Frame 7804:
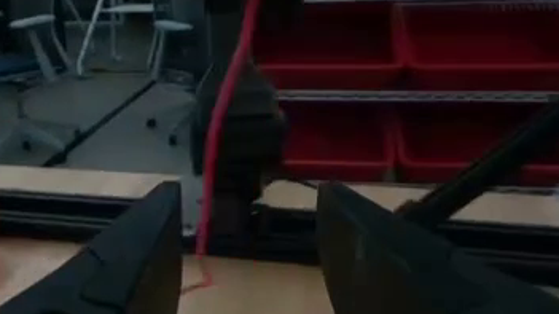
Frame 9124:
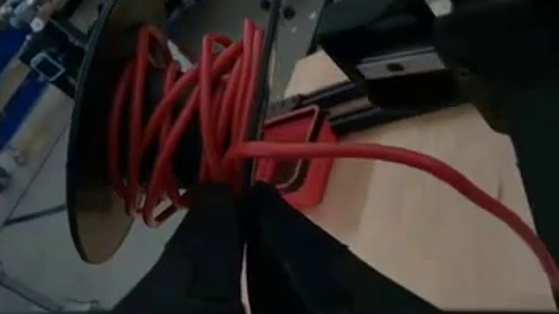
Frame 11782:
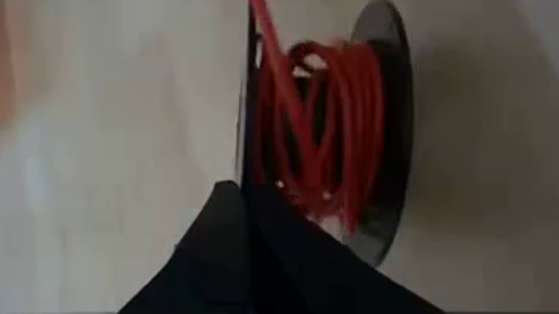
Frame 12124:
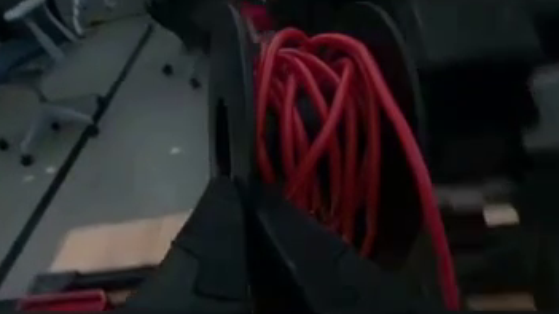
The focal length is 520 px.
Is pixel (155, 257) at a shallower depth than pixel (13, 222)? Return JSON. {"answer": true}
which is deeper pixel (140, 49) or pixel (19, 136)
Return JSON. {"answer": "pixel (140, 49)"}
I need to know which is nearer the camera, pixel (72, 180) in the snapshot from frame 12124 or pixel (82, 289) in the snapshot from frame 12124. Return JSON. {"answer": "pixel (82, 289) in the snapshot from frame 12124"}
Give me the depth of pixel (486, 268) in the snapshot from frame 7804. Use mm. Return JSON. {"answer_mm": 76}
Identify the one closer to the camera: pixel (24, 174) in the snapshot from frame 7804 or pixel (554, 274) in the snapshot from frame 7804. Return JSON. {"answer": "pixel (554, 274) in the snapshot from frame 7804"}
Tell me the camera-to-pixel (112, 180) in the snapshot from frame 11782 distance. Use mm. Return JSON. {"answer_mm": 269}
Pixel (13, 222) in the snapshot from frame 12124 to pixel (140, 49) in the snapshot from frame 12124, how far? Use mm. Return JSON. {"answer_mm": 1867}
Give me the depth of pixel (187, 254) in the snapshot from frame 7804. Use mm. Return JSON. {"answer_mm": 504}
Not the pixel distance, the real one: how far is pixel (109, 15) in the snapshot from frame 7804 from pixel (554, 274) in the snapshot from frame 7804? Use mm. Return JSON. {"answer_mm": 4843}
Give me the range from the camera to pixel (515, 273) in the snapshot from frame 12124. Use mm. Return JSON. {"answer_mm": 504}
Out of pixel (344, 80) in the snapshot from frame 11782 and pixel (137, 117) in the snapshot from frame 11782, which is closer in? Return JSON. {"answer": "pixel (344, 80) in the snapshot from frame 11782"}
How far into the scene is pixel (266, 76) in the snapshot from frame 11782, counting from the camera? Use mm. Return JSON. {"answer_mm": 134}
